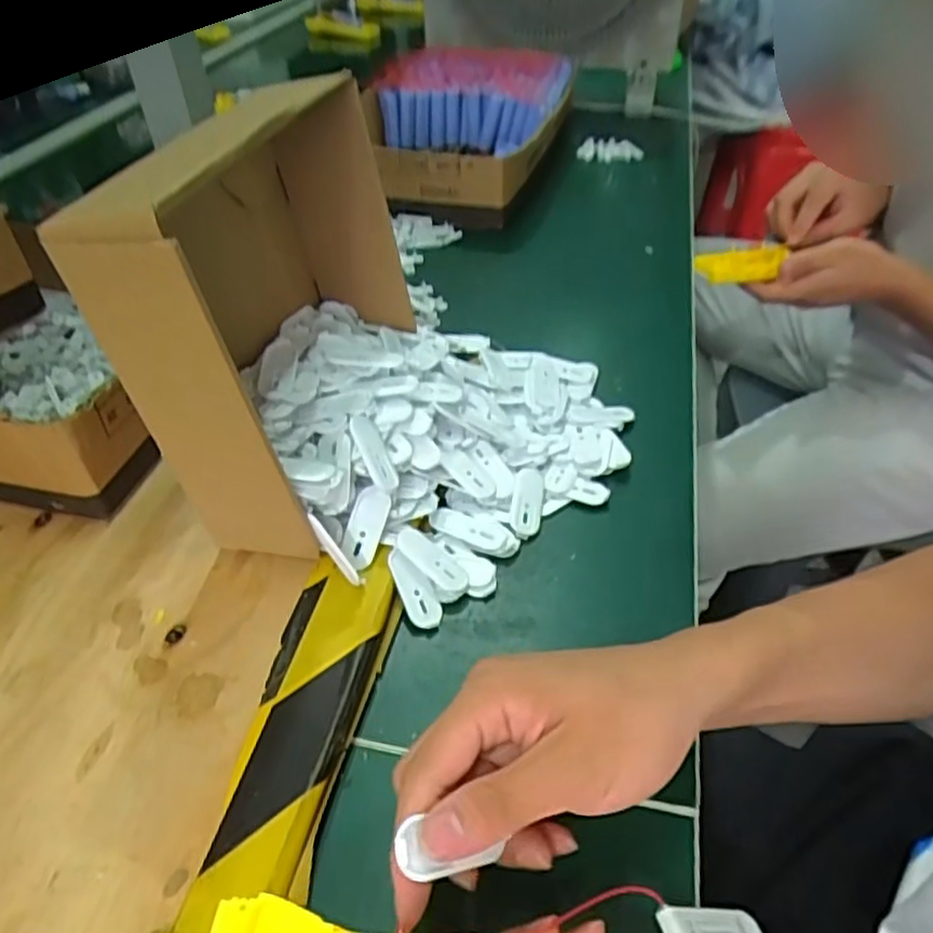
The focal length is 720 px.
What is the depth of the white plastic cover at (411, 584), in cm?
39.6
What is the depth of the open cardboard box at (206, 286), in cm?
41.8
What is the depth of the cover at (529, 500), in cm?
44.5
